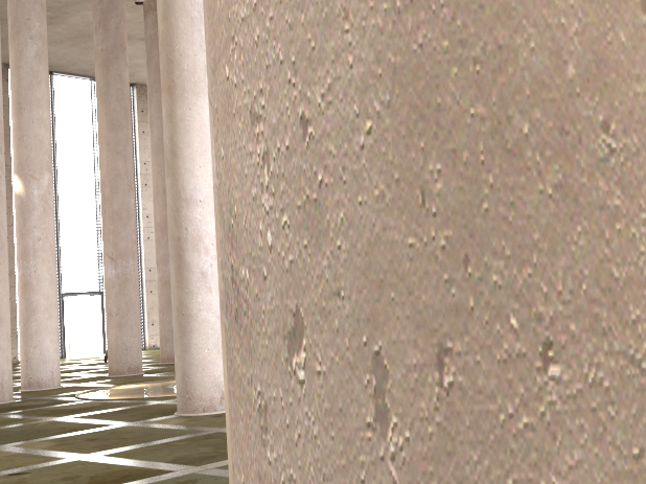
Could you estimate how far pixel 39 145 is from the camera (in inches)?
786

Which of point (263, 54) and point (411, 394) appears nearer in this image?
point (411, 394)

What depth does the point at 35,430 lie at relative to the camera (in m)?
12.6

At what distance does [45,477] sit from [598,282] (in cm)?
862

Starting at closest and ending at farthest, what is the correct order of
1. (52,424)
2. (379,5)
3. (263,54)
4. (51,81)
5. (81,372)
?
(379,5), (263,54), (52,424), (81,372), (51,81)

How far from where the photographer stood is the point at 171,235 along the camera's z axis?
13.3 metres

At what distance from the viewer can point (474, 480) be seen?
1008mm

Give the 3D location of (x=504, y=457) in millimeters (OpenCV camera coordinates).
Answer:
(196, 233, 1002)

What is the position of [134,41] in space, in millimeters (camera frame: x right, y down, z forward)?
(-6322, -6738, 31224)

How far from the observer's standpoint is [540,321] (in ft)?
3.30

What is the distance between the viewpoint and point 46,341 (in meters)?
19.7

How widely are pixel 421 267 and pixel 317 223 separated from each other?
0.47ft

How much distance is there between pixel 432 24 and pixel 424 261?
27 centimetres

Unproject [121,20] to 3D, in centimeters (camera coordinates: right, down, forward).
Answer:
(-490, -541, 2271)

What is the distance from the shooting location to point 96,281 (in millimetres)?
35277

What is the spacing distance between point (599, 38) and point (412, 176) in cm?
26

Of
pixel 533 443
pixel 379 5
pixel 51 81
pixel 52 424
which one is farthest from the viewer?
pixel 51 81

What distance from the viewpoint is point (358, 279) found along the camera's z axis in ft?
3.50

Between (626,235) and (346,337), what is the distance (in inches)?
13.3

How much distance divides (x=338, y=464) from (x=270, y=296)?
0.22 metres

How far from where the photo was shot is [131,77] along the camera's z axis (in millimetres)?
36106

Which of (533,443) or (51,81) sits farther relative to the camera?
(51,81)
